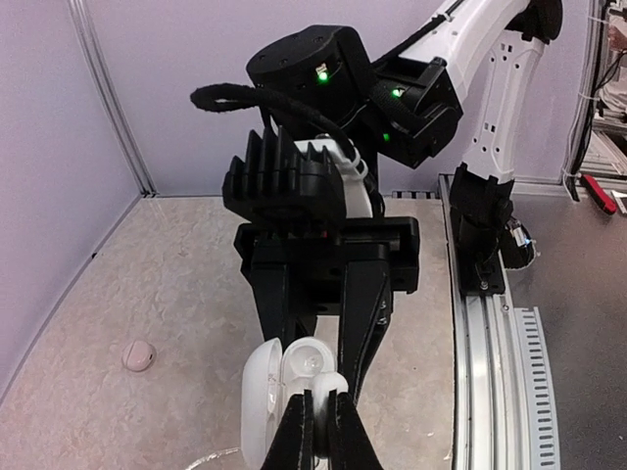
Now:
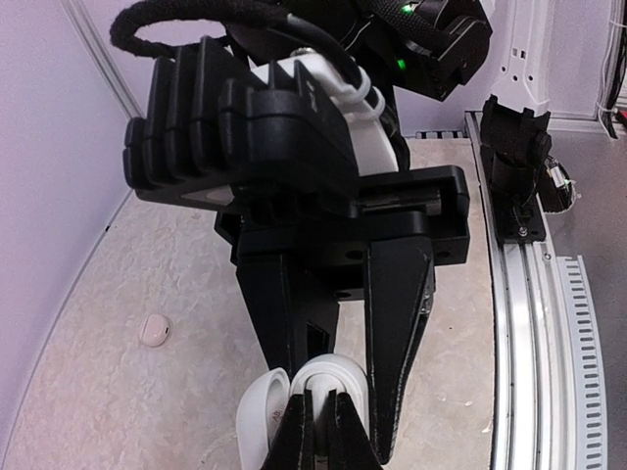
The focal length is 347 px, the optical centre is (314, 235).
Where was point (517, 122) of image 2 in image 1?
[483, 188]
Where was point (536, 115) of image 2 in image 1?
[499, 182]
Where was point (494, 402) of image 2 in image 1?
[453, 434]
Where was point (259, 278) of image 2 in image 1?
moved
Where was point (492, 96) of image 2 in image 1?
[463, 163]
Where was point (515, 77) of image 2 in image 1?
[484, 148]
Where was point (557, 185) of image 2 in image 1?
[519, 244]
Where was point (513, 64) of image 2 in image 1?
[484, 136]
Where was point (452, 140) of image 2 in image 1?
[425, 200]
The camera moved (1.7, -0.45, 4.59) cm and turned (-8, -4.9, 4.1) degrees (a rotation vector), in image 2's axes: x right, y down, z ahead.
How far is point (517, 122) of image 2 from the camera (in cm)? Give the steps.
Same point in image 1: (483, 188)
Lens distortion: too large to triangulate
Depth by eye: about 33.1 cm
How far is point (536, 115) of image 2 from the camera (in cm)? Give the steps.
Same point in image 1: (499, 182)
Lens distortion: too large to triangulate
Depth by eye: about 31.0 cm
